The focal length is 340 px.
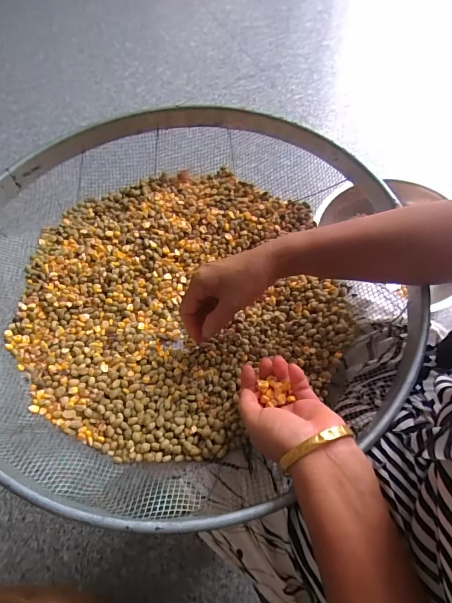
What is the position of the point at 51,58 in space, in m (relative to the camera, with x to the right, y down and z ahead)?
(-0.623, -0.851, 1.318)

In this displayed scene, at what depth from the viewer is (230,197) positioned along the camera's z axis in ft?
1.65

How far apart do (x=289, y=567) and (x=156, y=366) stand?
0.24 metres

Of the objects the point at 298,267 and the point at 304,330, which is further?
the point at 304,330

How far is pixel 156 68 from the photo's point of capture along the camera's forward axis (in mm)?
1186

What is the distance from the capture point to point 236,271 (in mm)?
344

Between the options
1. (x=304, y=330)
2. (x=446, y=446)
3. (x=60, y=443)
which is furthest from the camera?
(x=304, y=330)

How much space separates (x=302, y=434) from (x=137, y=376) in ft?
0.70

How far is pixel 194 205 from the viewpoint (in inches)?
19.17

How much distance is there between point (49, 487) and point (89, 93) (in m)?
1.19

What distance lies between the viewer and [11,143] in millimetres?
1085

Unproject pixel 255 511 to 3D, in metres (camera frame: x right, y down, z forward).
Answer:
(0.022, 0.157, 0.240)

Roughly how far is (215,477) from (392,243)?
0.28 m

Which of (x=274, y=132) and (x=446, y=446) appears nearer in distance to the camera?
(x=446, y=446)

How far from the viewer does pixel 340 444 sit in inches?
9.40

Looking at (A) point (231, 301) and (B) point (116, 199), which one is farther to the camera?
(B) point (116, 199)

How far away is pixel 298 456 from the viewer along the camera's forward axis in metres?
0.23

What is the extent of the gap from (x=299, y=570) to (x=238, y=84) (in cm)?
123.9

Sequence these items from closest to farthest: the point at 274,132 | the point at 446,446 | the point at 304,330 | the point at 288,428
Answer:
the point at 446,446 < the point at 288,428 < the point at 304,330 < the point at 274,132

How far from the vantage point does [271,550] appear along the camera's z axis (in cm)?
28.9

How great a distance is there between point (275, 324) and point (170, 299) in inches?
5.40

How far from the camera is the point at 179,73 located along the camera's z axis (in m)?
1.18

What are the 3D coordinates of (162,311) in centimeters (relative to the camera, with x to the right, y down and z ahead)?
(-8.1, 1.6, 43.5)
